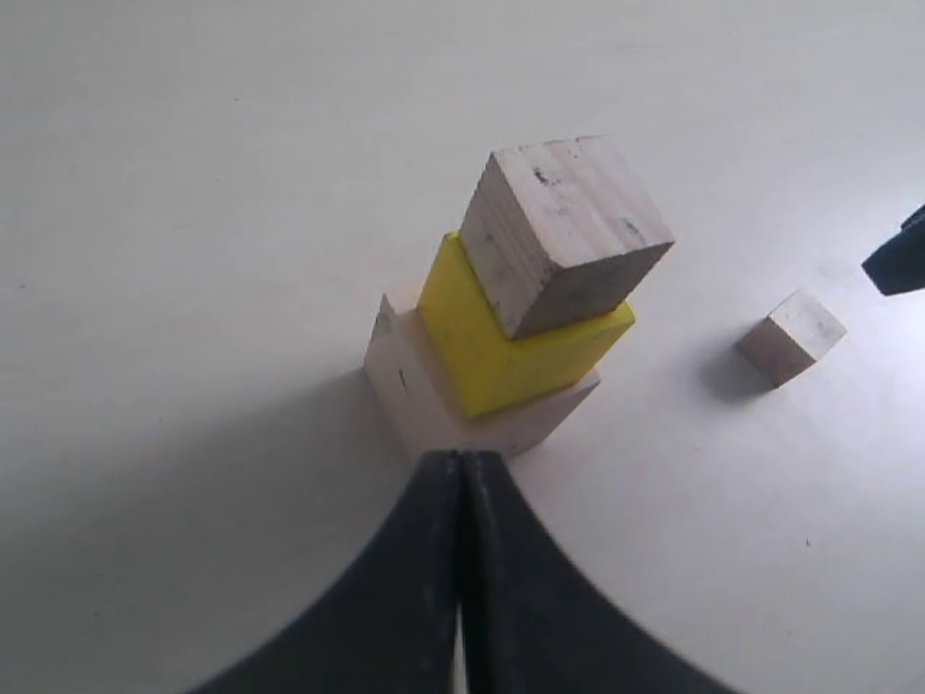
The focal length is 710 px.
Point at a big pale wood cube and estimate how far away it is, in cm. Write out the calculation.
Location: (564, 232)
Edge pixels: (475, 269), (641, 187)
Apparent size = √((641 − 475)² + (269 − 187)²) = 185 px
Actual size ≈ 6.6 cm
Distance from the camera = focal length × actual size ÷ apparent size = 710 × 6.6 ÷ 185 = 25.3 cm
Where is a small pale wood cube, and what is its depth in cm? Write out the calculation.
Location: (801, 331)
Edge pixels: (760, 369), (822, 307)
Apparent size = √((822 − 760)² + (369 − 307)²) = 88 px
Actual size ≈ 5.5 cm
Distance from the camera = focal length × actual size ÷ apparent size = 710 × 5.5 ÷ 88 = 44.4 cm
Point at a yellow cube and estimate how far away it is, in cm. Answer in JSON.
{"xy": [499, 372], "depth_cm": 27.0}
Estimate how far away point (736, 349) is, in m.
0.468
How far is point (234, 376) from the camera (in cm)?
38.0
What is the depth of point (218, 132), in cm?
46.7
